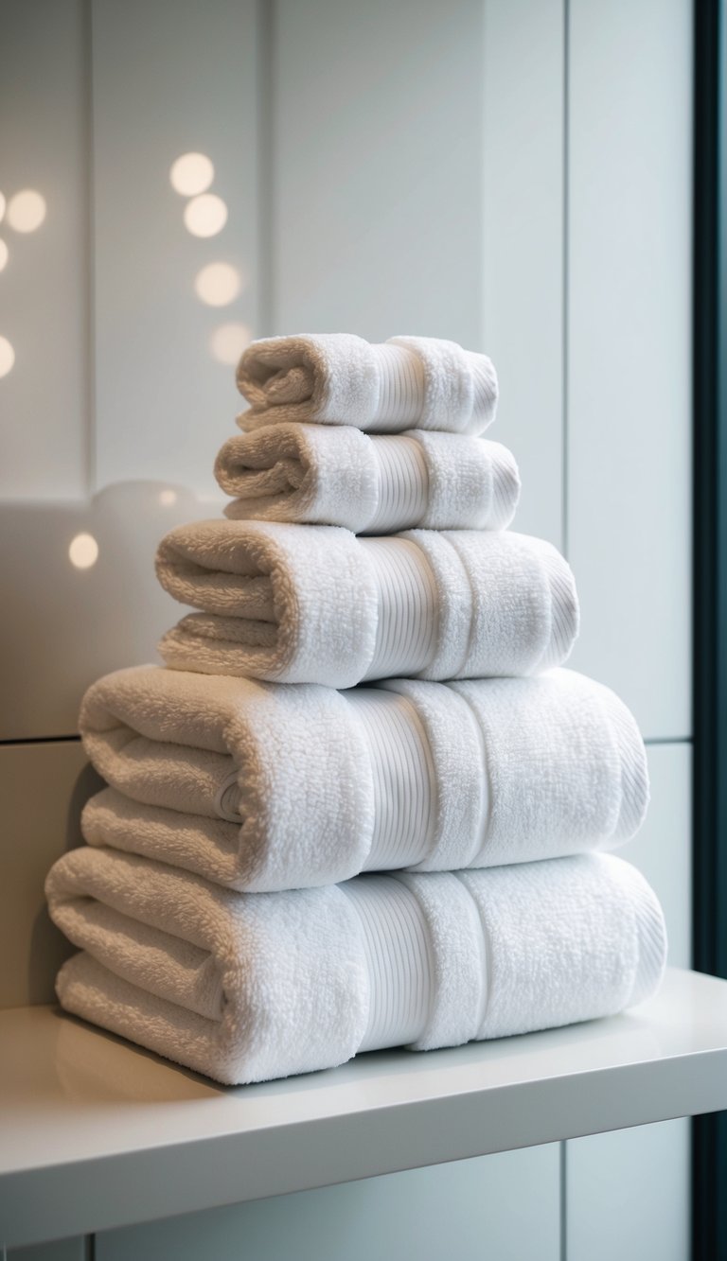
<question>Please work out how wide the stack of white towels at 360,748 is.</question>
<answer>32.4 cm</answer>
